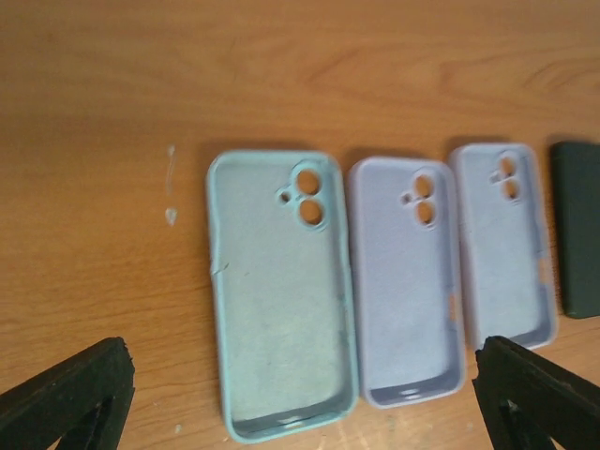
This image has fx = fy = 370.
### Edge to edge, how wide is the empty teal phone case @ (x=281, y=291)?
Roughly 8.1 centimetres

### Depth estimate for the empty teal phone case @ (x=281, y=291), please.
Roughly 20.6 centimetres

### How long would the empty teal phone case @ (x=281, y=291) be if I held it up to a ruler?
Roughly 15.6 centimetres

